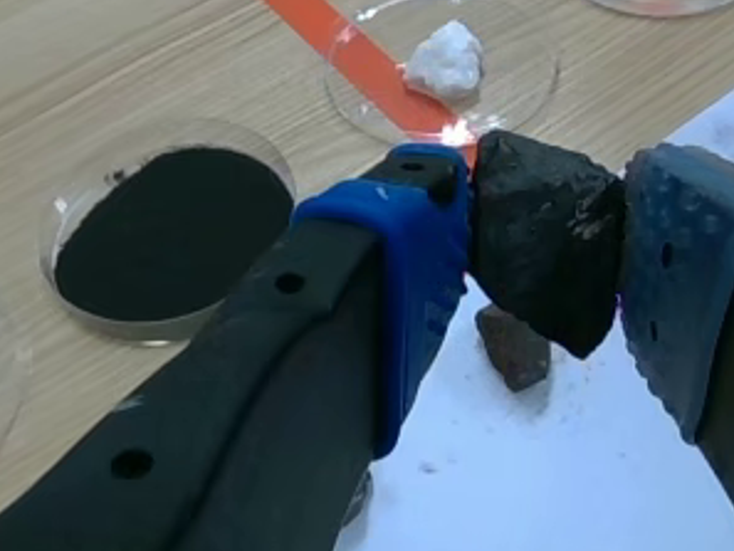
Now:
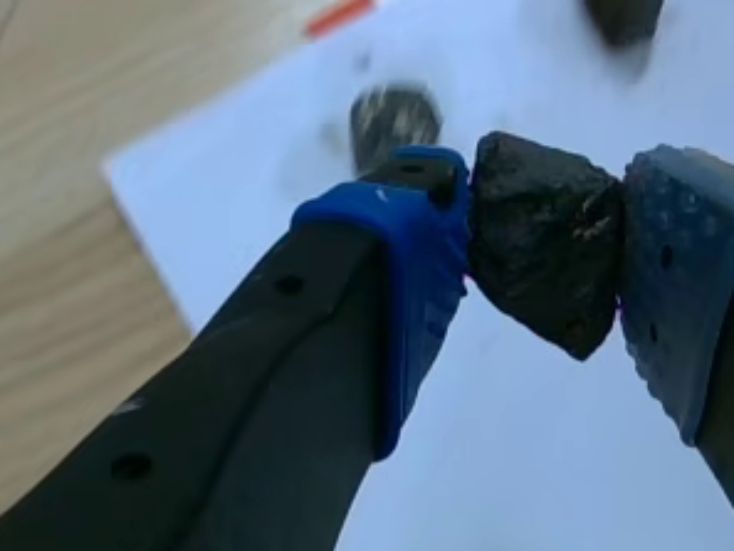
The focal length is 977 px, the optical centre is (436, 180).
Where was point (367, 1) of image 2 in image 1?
hidden
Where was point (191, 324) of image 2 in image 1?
out of view
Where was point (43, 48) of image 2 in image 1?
[36, 448]
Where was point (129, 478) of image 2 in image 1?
on the gripper
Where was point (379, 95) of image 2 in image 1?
hidden
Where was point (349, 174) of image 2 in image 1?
hidden
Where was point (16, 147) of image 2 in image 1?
hidden
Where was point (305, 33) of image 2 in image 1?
hidden
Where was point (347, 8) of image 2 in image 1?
hidden
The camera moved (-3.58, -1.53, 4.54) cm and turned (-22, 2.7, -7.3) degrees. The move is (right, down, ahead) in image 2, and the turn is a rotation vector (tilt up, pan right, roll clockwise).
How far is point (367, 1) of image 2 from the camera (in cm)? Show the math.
Match in image 1: hidden, so can't triangulate
Depth by eye: about 24.8 cm
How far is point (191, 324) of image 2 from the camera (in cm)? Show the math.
Match in image 1: out of view, so can't triangulate
Depth by eye: about 21.9 cm
